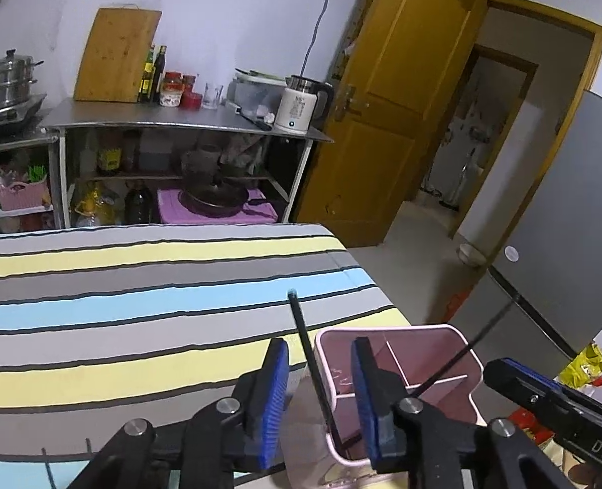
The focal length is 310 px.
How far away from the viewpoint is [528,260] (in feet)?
2.763

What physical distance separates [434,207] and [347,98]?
8.477 feet

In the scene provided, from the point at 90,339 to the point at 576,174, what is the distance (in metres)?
1.224

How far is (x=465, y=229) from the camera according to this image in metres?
2.759

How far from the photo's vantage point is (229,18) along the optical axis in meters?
1.149

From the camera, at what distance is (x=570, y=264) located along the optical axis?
2.322 ft

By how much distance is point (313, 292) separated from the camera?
46.1 centimetres

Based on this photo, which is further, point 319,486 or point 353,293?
point 353,293

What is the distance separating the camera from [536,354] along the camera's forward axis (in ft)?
2.585

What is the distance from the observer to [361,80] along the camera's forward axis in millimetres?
1294

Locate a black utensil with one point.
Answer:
(311,357)

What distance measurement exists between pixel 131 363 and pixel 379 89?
1525 mm

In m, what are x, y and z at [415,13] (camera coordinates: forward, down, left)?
(1.141, -1.175, -0.541)

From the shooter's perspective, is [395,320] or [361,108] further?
[361,108]

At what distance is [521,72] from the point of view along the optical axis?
208.7cm

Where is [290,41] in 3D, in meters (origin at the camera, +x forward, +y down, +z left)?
(1.358, -1.063, 0.073)

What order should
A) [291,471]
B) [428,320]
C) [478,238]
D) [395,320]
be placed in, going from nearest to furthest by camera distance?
[291,471], [395,320], [428,320], [478,238]

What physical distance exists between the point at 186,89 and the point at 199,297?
1220 millimetres

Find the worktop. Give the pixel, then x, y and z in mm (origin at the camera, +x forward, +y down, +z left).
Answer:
[75,317], at (290, 81, 274)
